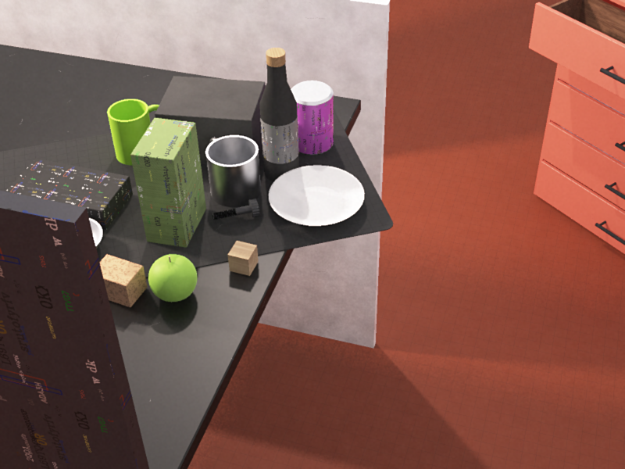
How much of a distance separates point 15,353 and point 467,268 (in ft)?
6.184

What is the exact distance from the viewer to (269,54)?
54.22 inches

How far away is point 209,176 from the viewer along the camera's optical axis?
1453mm

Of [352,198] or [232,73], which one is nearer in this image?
[352,198]

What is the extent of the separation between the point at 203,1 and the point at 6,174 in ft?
1.867

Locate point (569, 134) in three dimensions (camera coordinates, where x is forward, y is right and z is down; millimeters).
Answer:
(2606, 747, -291)

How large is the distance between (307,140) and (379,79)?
0.363m

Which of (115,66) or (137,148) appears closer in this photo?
(137,148)

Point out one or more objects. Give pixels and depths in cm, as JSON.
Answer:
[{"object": "mug", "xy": [128, 126], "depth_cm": 150.2}, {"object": "bolt", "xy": [240, 210], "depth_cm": 143.0}]

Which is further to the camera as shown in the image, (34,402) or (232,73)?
(232,73)

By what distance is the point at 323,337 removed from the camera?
2412 millimetres

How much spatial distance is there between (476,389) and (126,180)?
1.184 meters

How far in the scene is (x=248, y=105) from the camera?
1510mm

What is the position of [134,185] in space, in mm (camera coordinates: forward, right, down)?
(1513, -300, -82)

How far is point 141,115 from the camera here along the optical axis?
1.561m

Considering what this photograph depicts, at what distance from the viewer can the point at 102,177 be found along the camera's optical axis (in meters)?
1.466

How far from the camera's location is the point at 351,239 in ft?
7.053

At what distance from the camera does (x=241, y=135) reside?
59.08 inches
